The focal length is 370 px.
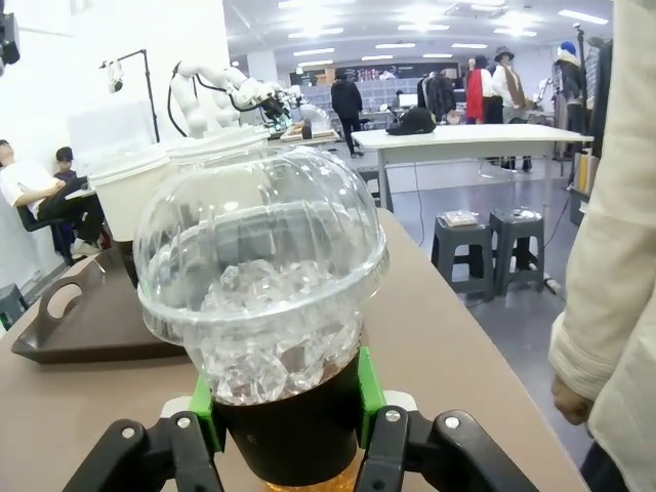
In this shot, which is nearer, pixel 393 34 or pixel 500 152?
pixel 500 152

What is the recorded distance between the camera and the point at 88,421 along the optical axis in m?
0.24

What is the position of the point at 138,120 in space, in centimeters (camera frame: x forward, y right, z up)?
(205.4, -121.0, 86.0)

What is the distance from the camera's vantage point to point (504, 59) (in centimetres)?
406.0

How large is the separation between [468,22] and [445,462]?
6.49m

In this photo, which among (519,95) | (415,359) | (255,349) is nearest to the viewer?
(255,349)

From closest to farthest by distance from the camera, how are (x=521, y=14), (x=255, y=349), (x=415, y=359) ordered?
(x=255, y=349) < (x=415, y=359) < (x=521, y=14)

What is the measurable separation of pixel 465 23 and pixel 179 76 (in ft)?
16.69

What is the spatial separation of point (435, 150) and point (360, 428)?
62.75 inches

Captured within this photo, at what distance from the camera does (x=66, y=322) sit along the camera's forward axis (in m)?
0.39

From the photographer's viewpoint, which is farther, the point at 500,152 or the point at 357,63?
the point at 357,63

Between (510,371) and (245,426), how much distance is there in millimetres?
220

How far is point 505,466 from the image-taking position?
72 mm

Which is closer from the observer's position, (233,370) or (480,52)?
(233,370)

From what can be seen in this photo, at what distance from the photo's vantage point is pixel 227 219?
0.300 feet

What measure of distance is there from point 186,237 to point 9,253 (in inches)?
141.82

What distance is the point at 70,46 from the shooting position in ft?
9.48

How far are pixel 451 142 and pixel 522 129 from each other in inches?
23.60

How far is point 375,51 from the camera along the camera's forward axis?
5219 mm

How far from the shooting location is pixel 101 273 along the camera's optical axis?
20.18 inches

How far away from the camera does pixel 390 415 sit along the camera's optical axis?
0.318ft

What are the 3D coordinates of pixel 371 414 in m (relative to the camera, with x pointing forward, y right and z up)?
(0.103, 0.013, -0.047)

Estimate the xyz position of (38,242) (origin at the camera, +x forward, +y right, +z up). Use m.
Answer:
(2.812, -2.800, 0.122)
